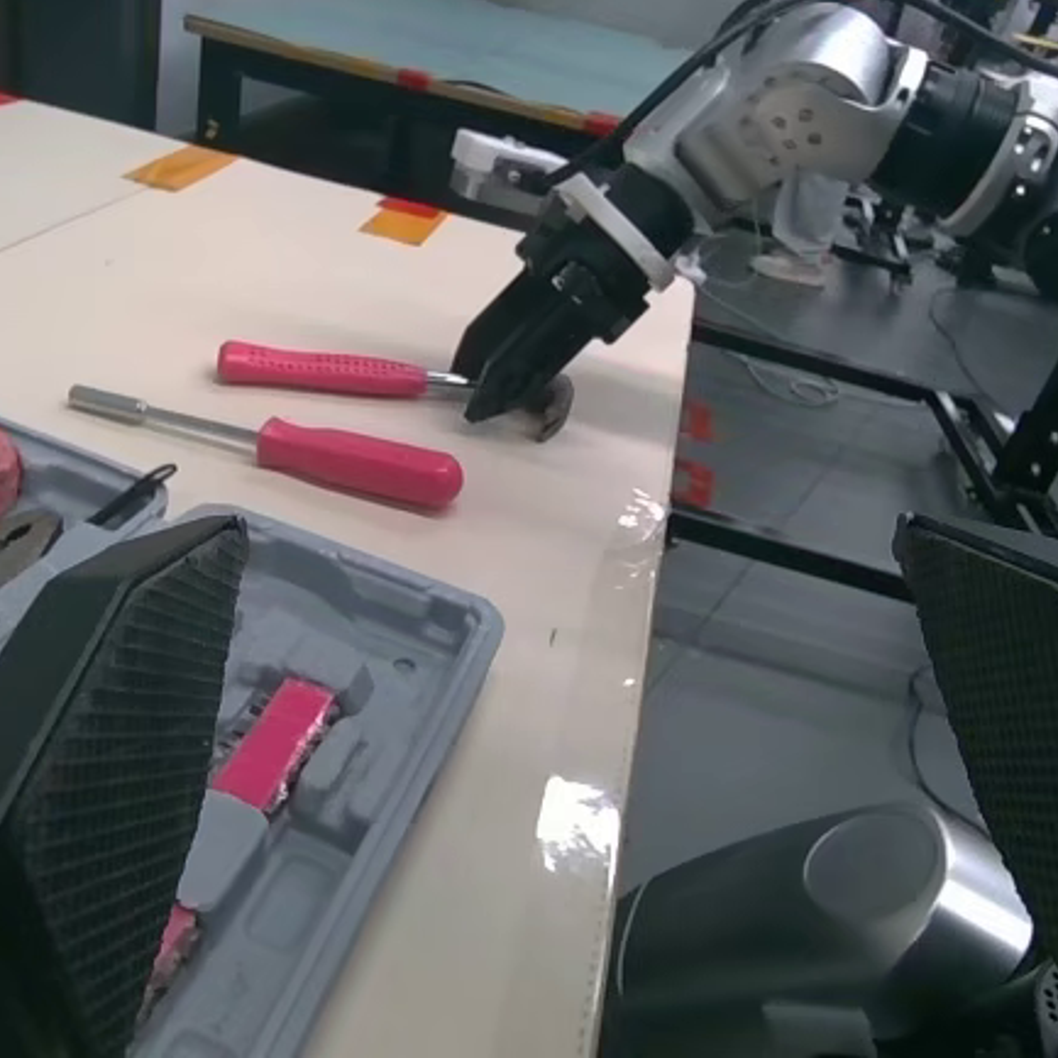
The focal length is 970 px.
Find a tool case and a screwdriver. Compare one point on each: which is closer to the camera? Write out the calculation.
Tool case: at (282, 880), depth ≈ 23.4 cm
Screwdriver: at (384, 470), depth ≈ 39.4 cm
Compare the depths: 23.4 < 39.4
Closer to the camera: tool case
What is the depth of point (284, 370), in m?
0.460
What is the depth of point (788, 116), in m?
0.396
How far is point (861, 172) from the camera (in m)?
0.405
